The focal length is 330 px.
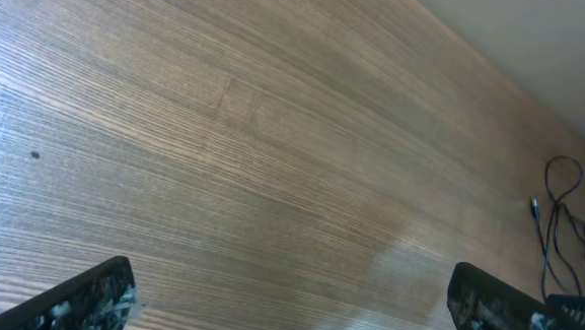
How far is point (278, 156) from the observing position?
13.72 inches

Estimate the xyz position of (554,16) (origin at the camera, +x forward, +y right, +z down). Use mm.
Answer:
(508, 415, -235)

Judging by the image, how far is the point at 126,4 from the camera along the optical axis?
0.982ft

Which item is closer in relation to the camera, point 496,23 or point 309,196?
point 309,196

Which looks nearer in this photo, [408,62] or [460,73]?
[408,62]

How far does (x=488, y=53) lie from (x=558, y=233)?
363 millimetres

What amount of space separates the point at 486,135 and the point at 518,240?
0.599 feet

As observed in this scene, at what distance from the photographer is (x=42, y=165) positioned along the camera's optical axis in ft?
0.815

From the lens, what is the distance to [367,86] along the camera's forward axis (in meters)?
0.432

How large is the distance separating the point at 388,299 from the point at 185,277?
0.238 meters

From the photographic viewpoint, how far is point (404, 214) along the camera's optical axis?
423 millimetres

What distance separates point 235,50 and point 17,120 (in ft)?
0.650

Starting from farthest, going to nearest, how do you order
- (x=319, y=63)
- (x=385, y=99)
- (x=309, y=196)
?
(x=385, y=99)
(x=319, y=63)
(x=309, y=196)

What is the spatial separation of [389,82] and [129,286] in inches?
16.96

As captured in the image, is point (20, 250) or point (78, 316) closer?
point (78, 316)

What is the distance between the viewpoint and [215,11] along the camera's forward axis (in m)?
0.343

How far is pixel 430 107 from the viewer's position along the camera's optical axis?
1.606 feet

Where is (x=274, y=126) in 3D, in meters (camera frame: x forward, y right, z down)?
(0.352, -0.019, -0.041)

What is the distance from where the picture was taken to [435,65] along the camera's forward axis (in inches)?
20.24

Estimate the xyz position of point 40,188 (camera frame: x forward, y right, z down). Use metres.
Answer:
(0.245, -0.189, 0.017)

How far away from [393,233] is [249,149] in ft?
0.689

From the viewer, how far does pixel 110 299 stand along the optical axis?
0.276ft

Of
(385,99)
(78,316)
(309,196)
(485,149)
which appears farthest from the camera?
(485,149)
